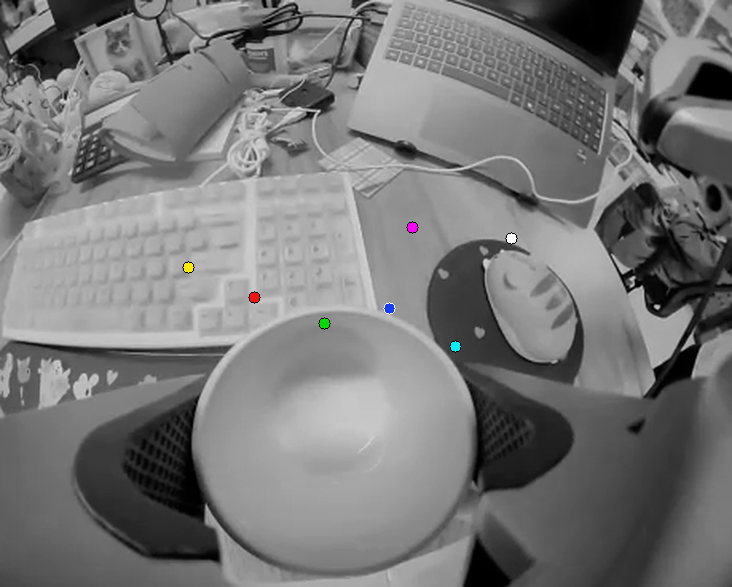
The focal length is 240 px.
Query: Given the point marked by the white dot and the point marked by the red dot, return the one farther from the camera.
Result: The point marked by the white dot.
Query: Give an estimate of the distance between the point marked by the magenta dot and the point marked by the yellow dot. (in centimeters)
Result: About 20.9 cm apart.
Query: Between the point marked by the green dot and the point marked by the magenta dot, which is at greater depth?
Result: The point marked by the magenta dot is the more distant one.
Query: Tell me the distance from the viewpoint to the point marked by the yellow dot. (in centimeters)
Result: 15.6 cm.
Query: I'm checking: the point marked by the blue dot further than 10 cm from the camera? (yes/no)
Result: Yes.
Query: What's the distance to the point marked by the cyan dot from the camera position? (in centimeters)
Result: That's 19.8 cm.
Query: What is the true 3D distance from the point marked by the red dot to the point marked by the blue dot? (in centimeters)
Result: Somewhere around 10.9 cm.
